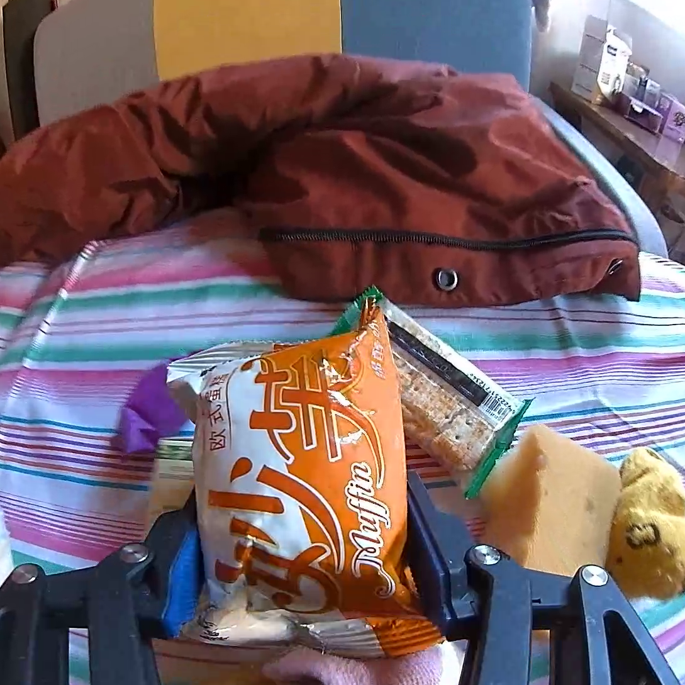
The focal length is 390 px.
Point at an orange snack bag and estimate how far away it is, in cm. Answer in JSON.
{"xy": [301, 476], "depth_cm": 8.3}
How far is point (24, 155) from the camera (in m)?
0.191
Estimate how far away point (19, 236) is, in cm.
23.0
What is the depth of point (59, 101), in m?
0.601
